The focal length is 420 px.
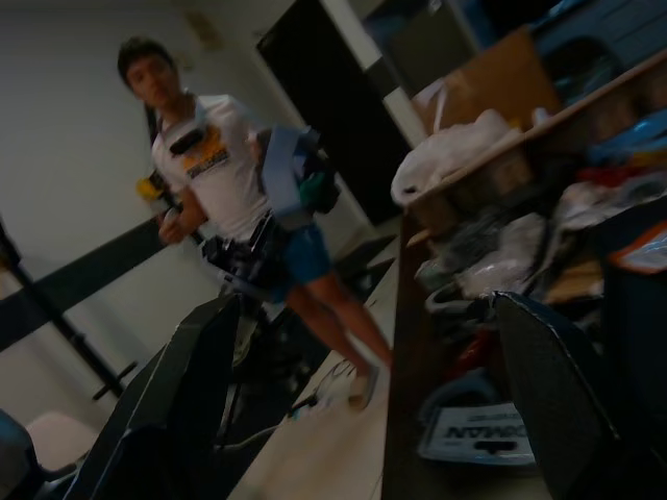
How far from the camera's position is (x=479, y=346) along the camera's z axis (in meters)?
0.381

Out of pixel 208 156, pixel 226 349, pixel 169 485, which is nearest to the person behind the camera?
pixel 169 485

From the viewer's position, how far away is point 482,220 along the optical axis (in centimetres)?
45.7

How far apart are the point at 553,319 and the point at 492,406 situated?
0.255m

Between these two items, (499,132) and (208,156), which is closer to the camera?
(499,132)

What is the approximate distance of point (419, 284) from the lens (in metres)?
0.601

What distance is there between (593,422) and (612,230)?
1.085 feet

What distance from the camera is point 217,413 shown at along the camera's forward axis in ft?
0.281

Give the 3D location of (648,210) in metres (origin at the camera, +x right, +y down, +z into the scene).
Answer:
(0.249, -0.026, 0.331)

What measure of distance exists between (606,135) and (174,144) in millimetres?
1331

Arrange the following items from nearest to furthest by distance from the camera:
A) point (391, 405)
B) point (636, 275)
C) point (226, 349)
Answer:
point (226, 349) → point (636, 275) → point (391, 405)

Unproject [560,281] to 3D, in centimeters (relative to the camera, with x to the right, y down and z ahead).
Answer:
(19.1, 3.2, 35.4)

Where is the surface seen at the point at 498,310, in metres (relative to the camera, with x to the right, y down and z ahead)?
(0.043, 0.018, 0.110)

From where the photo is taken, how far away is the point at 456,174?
49.1 cm

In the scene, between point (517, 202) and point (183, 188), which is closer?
point (517, 202)

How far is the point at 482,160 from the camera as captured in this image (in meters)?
0.484

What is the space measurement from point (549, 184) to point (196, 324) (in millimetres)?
463

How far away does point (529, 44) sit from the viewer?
0.851 metres

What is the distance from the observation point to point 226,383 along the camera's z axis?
0.092 metres

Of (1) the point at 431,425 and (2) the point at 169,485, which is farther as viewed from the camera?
(1) the point at 431,425

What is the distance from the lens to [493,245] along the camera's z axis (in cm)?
41.7

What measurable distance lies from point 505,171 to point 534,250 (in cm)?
12.9

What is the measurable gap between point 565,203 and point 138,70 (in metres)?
1.357
